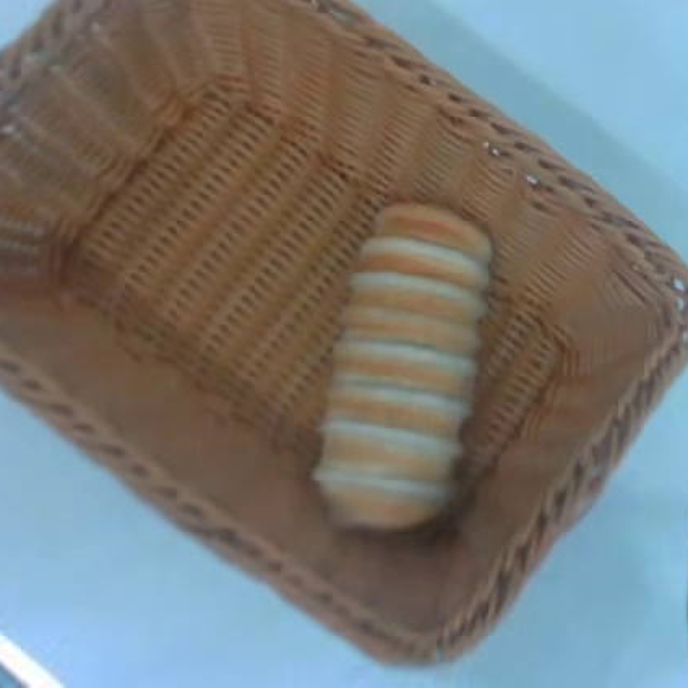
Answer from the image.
To pick up the bread at (399, 395), how wide is it across? Report lengths in millimetres. Just the number. -> 63
What's the biggest dimension of the bread at (399, 395)? Report lengths in millimetres. Just the number. -> 140
Range to the bread at (399, 395)? Report lengths in millimetres. Just the number. -> 415
